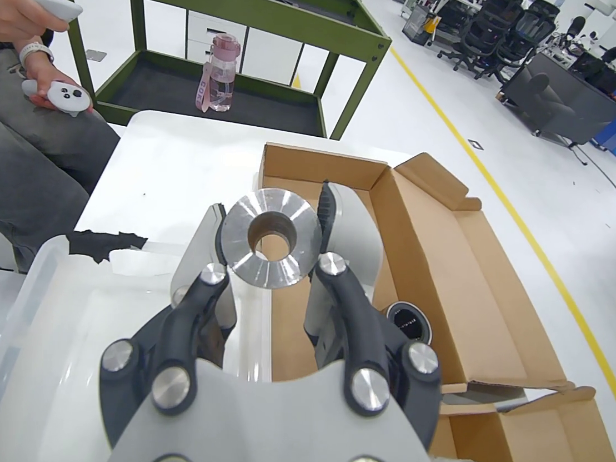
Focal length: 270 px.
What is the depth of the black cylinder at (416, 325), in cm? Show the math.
Actual size ≈ 5.1 cm
Edge pixels: (392, 304), (431, 339)
Size in the image = sqrt((431 - 392)^2 + (339 - 304)^2) = 52 px
Depth = focal length * actual size / size in the image = 270 * 5.1 / 52 = 26.5 cm
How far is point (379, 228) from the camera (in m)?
0.43
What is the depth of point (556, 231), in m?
1.67
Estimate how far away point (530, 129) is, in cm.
276.1
